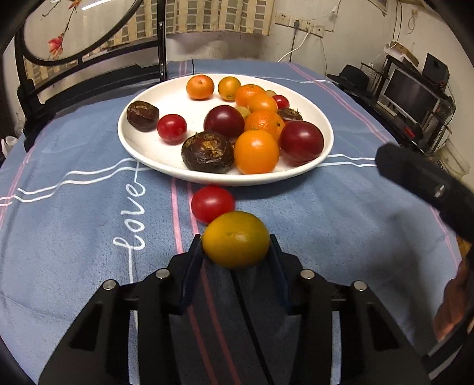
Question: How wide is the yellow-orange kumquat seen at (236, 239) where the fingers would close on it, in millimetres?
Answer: 38 millimetres, roughly.

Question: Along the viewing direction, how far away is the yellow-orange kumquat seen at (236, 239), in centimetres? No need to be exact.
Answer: Maybe 10 centimetres.

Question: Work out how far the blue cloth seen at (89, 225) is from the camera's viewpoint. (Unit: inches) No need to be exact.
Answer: Somewhere near 5 inches.

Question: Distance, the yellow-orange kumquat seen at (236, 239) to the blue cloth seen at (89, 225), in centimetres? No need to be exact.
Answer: Straight line: 13 centimetres.

